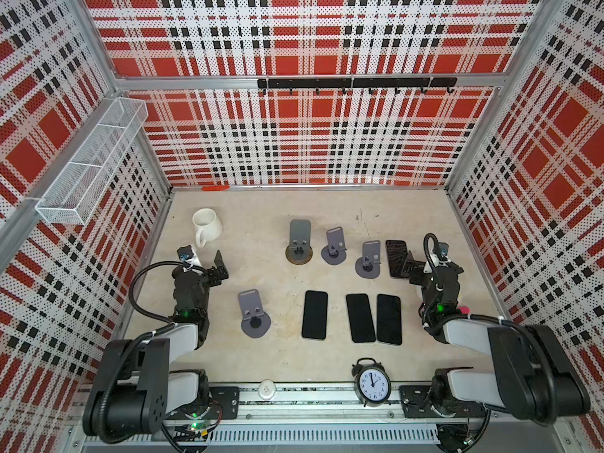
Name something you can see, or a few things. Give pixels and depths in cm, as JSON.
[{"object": "black phone purple edge", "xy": [361, 323], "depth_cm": 87.5}, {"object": "black phone", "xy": [314, 323], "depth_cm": 87.6}, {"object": "black phone right stand", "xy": [389, 315], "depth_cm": 88.9}, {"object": "black alarm clock", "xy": [373, 386], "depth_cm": 74.9}, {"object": "white round button", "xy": [266, 388], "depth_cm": 76.2}, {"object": "red round disc", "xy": [209, 188], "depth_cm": 129.8}]
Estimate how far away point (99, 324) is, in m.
0.856
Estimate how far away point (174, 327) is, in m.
0.596
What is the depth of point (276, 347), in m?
0.845
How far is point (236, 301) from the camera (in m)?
0.831
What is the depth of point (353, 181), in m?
1.275
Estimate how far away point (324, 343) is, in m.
0.844
